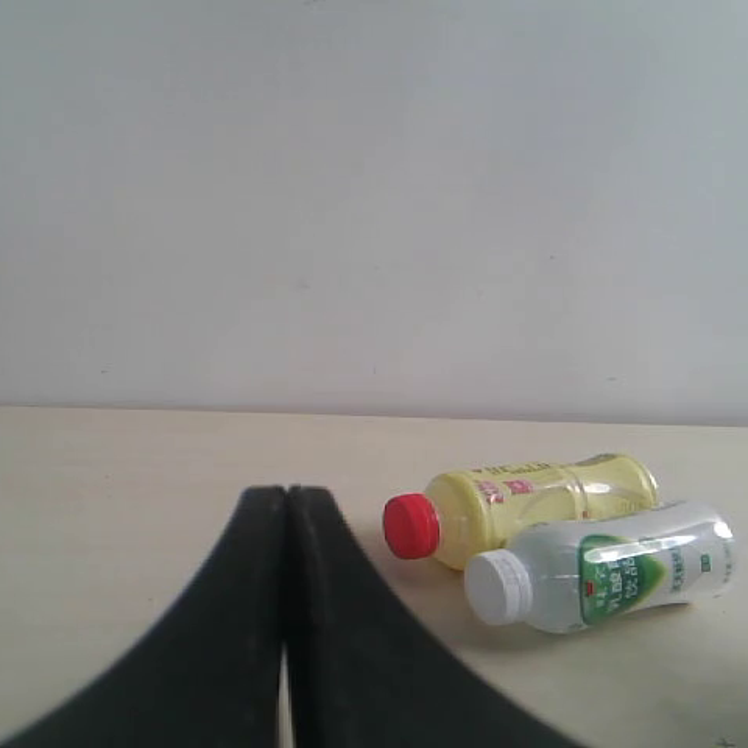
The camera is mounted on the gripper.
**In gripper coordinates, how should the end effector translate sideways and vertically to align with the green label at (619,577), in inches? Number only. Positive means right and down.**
[7.5, 8.4]

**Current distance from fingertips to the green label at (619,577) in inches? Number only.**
15.4

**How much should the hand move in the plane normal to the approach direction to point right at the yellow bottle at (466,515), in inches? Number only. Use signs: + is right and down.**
[4.5, 8.0]

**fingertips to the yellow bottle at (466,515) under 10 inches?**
No

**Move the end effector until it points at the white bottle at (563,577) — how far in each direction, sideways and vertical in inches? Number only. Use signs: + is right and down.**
[6.1, 8.1]

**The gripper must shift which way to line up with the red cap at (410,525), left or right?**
right

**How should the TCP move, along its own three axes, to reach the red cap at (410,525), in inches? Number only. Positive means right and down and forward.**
[3.1, 8.3, 12.5]

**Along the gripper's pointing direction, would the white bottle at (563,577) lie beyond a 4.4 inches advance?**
Yes

